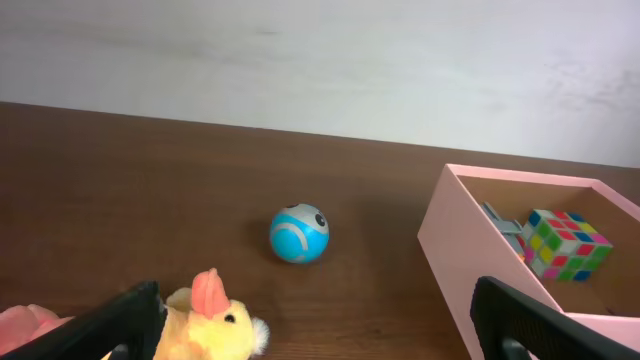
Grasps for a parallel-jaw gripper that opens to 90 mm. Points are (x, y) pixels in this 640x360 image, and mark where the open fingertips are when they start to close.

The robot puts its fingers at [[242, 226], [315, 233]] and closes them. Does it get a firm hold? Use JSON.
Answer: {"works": false, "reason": "finger_hits_object"}

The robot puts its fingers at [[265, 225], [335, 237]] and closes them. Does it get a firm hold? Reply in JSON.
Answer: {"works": true}

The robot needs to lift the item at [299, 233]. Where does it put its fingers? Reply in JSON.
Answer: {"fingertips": [[261, 233], [335, 240]]}

